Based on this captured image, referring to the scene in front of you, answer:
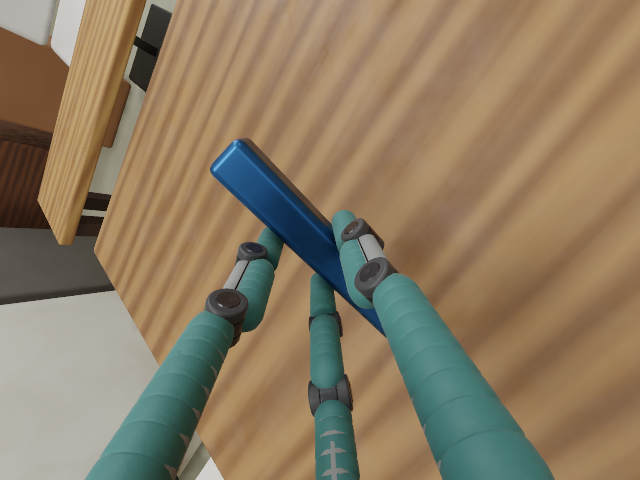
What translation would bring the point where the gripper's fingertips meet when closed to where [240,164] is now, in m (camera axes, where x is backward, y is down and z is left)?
(0.029, -0.049, 0.037)

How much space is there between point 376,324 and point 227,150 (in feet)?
0.468

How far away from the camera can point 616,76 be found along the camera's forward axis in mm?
191

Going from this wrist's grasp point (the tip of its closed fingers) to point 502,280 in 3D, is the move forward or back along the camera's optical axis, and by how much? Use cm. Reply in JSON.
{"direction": "forward", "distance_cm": 5.7}

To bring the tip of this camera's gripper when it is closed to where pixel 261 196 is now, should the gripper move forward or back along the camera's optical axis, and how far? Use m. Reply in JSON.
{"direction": "back", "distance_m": 0.022}

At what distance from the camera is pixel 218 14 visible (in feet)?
1.347

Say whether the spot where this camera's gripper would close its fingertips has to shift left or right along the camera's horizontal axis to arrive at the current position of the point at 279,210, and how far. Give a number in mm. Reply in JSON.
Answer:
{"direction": "left", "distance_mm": 18}

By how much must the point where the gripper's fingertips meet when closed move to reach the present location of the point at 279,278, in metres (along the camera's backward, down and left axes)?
(-0.177, 0.040, 0.048)

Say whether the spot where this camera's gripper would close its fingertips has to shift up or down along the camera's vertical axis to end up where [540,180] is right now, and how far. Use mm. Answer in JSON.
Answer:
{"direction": "up", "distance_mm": 57}

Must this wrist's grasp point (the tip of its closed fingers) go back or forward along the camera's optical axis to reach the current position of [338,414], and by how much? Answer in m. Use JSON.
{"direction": "back", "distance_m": 0.060}

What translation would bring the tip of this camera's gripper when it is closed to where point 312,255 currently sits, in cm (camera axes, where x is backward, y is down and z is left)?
(0.7, -0.1, 0.0)

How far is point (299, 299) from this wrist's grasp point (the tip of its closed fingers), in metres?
0.174

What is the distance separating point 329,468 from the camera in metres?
0.091

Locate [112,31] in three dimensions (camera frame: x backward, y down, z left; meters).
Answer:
(-0.980, -0.767, 0.763)

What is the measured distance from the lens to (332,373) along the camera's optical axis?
4.56 inches

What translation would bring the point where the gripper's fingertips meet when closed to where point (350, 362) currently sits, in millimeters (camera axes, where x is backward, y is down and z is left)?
(-125, 124, -38)

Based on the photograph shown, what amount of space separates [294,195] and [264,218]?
0.021 meters

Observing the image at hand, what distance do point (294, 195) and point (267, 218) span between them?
20 millimetres

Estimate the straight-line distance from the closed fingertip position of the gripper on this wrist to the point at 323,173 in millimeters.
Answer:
171

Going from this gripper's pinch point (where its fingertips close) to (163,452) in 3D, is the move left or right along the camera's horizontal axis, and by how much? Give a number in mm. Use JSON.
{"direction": "left", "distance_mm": 28}
